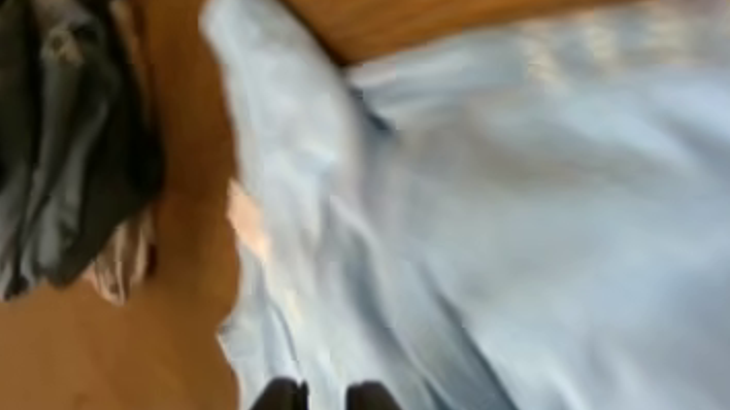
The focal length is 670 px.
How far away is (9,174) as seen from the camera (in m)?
0.49

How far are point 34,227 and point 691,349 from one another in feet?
1.61

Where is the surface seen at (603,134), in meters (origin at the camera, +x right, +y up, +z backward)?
(0.063, 0.019, -0.180)

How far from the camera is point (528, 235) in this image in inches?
7.82

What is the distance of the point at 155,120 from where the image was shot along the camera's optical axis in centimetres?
52.2

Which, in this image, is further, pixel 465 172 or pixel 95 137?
pixel 95 137

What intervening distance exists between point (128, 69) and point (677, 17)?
0.45 m

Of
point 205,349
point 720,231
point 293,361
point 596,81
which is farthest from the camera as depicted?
point 205,349

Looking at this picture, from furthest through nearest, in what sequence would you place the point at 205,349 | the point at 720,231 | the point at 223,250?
the point at 205,349
the point at 223,250
the point at 720,231

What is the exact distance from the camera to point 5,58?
1.503ft

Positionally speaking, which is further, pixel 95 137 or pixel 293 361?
pixel 95 137

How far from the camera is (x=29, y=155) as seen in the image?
483 mm

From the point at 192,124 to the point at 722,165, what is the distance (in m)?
0.36

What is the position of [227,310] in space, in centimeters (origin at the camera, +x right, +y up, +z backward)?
(-9.0, -6.8, -43.6)

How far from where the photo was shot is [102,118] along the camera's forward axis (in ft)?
1.65

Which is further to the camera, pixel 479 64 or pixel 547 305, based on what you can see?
pixel 479 64

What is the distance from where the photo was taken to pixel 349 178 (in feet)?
0.89

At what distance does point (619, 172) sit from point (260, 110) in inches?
7.68

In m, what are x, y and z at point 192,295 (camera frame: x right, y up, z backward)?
(-0.127, -0.066, -0.490)

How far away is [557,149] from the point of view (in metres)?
0.19

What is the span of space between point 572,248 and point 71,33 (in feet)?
1.42

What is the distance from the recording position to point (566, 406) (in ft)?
0.64

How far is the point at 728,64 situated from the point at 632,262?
52mm
